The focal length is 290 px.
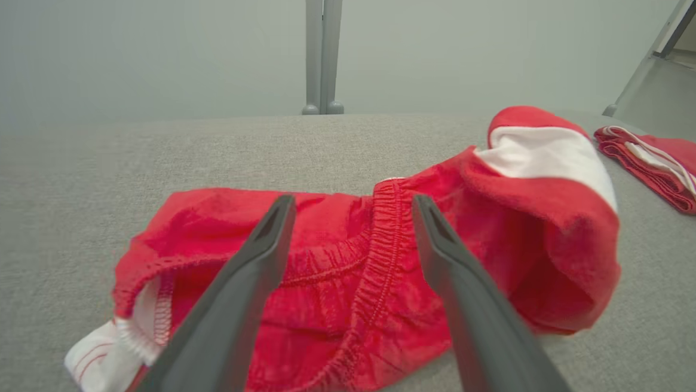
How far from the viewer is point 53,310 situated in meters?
0.155

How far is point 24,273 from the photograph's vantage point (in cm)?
16.9

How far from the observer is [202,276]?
14.1cm

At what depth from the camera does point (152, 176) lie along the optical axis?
245 millimetres

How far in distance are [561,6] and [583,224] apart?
2.806 feet

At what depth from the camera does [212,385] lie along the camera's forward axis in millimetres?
54

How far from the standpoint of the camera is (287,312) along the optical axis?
145 mm

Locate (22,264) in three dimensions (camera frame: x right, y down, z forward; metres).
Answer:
(-0.206, 0.044, 0.173)

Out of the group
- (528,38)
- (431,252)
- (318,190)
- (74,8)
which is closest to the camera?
(431,252)

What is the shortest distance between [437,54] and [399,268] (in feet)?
2.207

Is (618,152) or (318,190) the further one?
(618,152)

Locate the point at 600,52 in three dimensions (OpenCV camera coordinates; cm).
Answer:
(71.0, -40.2, 78.3)

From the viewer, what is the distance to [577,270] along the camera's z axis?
0.112 m

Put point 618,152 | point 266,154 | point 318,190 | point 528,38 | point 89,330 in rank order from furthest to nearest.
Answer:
point 528,38 → point 618,152 → point 266,154 → point 318,190 → point 89,330

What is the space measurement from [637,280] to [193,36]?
2.304 ft

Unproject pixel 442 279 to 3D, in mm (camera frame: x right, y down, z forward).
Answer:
(26, 23, 81)

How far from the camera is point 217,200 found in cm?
17.5

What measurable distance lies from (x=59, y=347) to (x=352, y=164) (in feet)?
0.771

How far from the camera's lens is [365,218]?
18.8cm

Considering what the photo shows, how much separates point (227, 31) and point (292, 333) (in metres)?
0.587

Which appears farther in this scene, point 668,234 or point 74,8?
point 74,8

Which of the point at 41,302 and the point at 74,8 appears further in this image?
the point at 74,8

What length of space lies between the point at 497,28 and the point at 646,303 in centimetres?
68.9
